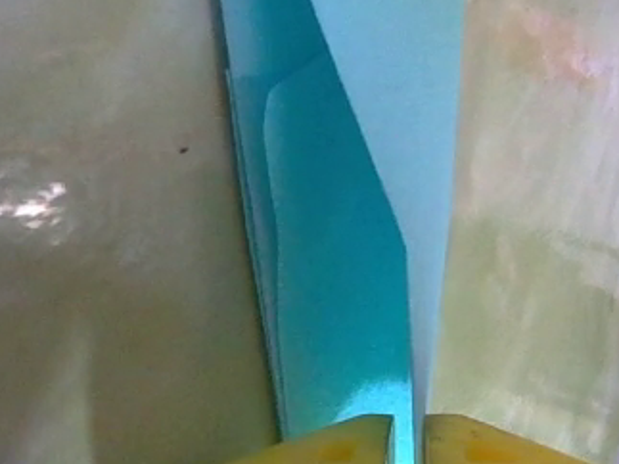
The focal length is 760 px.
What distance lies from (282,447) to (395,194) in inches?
1.25

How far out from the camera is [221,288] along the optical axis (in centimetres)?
7.7

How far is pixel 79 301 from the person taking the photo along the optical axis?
2.51 inches

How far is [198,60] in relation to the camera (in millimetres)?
67

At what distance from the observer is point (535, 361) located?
0.549ft

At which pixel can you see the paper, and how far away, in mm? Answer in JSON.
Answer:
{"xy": [343, 92], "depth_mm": 81}

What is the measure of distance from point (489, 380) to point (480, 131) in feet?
0.181

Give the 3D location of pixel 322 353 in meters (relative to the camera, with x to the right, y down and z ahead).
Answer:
(0.002, 0.014, 0.091)

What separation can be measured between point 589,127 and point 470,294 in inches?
2.27

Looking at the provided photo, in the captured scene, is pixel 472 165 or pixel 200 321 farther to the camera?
pixel 472 165

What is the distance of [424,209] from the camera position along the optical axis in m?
0.097

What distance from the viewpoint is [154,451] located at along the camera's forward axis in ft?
0.248

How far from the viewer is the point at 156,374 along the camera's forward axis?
7.3 cm

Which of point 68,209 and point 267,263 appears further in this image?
point 267,263

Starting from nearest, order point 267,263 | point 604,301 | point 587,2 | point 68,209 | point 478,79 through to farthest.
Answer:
point 68,209, point 267,263, point 478,79, point 587,2, point 604,301

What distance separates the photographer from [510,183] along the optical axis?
13.1 centimetres

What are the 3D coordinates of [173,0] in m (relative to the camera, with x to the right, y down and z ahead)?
(-0.011, -0.019, 0.063)
